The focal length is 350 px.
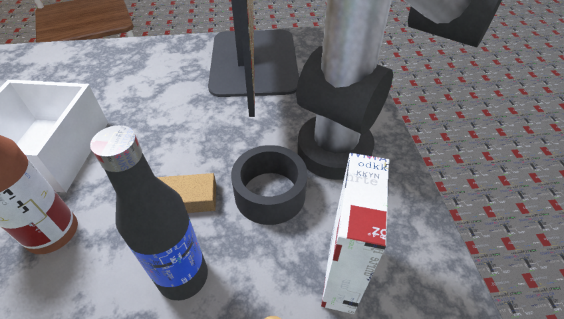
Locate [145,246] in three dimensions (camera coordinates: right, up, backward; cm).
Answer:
(-11.7, -7.5, -30.3)

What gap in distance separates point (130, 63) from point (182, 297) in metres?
0.508

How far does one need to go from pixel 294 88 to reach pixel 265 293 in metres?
0.371

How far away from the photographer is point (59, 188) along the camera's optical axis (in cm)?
49.3

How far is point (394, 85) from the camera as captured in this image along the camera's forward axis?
7.132 feet

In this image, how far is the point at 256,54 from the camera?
71.6 centimetres

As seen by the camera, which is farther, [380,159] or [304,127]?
[304,127]

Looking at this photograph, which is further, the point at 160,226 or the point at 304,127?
the point at 304,127

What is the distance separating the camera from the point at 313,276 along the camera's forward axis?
420 millimetres

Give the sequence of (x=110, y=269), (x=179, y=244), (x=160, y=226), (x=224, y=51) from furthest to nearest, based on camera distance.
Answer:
1. (x=224, y=51)
2. (x=110, y=269)
3. (x=179, y=244)
4. (x=160, y=226)

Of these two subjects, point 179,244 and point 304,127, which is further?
point 304,127

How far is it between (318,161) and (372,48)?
175mm

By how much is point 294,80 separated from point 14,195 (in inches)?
18.06

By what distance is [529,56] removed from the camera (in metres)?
2.383

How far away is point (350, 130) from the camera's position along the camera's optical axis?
471 mm

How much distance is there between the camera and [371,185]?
0.308 metres

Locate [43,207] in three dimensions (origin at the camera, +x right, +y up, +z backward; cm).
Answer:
(-27.0, -5.5, -39.9)

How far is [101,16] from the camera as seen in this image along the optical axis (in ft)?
5.887

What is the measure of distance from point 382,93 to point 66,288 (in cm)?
44.4

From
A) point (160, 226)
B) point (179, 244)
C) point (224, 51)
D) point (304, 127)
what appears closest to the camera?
point (160, 226)

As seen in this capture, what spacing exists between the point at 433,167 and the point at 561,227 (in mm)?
565

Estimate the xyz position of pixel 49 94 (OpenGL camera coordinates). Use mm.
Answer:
(-363, 101, -550)

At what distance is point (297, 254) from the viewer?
0.439m
